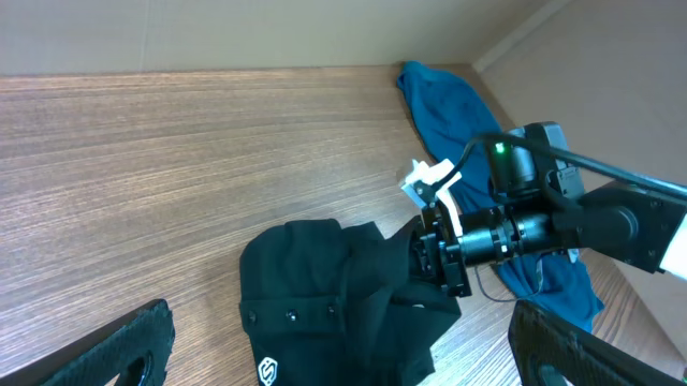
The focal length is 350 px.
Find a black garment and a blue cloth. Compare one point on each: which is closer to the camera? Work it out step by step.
Black garment: at (347, 321), depth ~ 34.9 cm
Blue cloth: at (452, 114), depth ~ 68.3 cm
Comparison: 34.9 < 68.3
Closer: black garment
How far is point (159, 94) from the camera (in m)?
0.421
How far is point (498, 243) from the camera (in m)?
0.328
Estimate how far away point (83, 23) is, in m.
0.339
